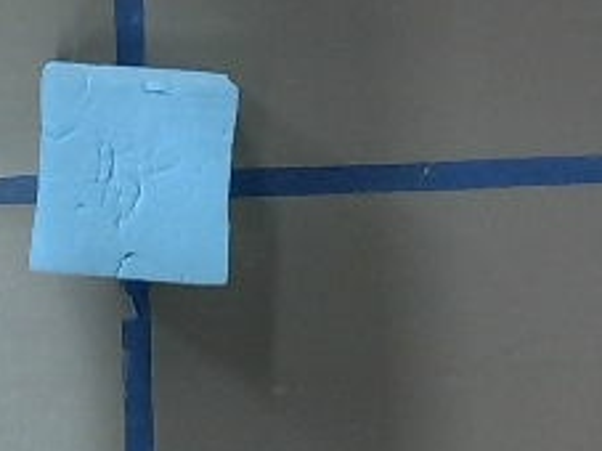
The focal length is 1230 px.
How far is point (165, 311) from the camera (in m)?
0.43
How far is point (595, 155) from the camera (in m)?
0.42
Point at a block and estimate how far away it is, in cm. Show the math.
Location: (136, 141)
Edge pixels: (128, 277), (140, 70)
Size in the image = √((140 − 128)² + (277 − 70)²) = 207 px
True size ≈ 6.1 cm
Distance from the camera = focal length × true size / size in the image = 1230 × 6.1 / 207 = 36.2 cm
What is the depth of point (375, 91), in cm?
42.0
